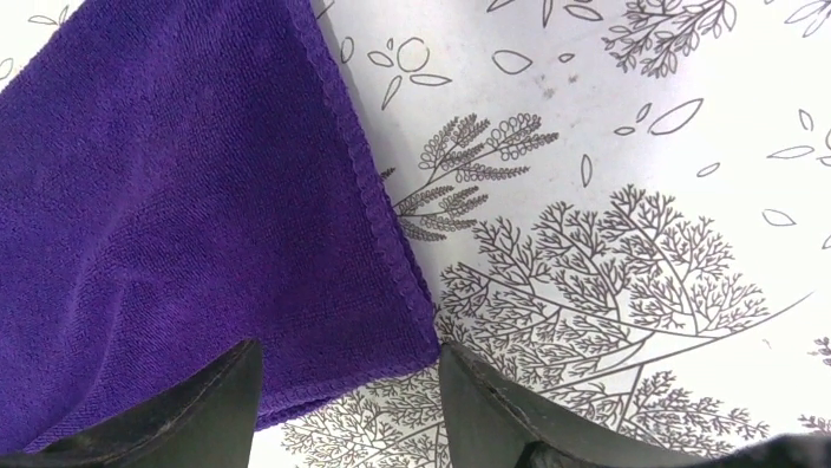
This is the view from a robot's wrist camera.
Is the gripper going to be short of the purple cloth seen at (146,221) even after moving 2 cm in the direction it points?
Yes.
The purple cloth seen at (146,221) sideways from the fingers: how far? No need to be exact. Answer in a sentence.
The lateral offset of the purple cloth seen at (146,221) from the gripper fingertips is 6 cm to the left.
